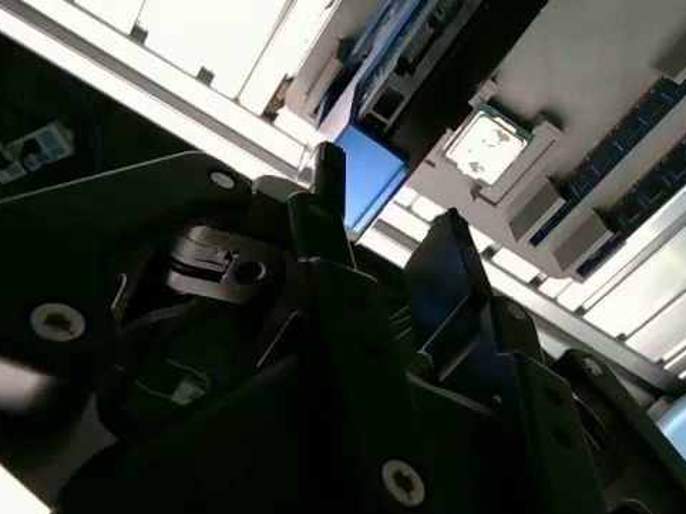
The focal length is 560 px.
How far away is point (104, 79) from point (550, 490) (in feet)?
1.02

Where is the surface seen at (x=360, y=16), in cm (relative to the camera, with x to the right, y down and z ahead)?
(0.9, -12.1, 28.0)

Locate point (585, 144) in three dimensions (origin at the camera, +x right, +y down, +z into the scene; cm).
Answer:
(13.3, -6.2, 30.7)

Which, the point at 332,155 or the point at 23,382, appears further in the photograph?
the point at 332,155

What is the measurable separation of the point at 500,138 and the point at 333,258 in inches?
8.59

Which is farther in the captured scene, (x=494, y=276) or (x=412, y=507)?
(x=494, y=276)

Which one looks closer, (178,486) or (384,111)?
(178,486)

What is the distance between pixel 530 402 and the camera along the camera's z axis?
3.54 inches

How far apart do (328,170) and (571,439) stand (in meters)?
0.08

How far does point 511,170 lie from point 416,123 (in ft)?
0.56

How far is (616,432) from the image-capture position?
0.11 metres

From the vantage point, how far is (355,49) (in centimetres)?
27.2

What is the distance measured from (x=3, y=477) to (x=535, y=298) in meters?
0.35

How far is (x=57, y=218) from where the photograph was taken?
80 mm

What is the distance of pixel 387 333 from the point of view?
0.09m

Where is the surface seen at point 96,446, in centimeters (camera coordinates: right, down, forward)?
(-2.9, 2.3, 6.7)

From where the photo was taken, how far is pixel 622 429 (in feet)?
0.35

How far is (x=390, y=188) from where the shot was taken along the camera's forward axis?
160 mm

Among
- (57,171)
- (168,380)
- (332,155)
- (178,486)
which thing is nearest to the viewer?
(178,486)

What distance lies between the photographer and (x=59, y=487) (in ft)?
0.20

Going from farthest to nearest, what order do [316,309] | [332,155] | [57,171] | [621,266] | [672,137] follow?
[57,171], [621,266], [672,137], [332,155], [316,309]

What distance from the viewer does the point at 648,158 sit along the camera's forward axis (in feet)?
1.02

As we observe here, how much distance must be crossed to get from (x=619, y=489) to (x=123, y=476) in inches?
3.37
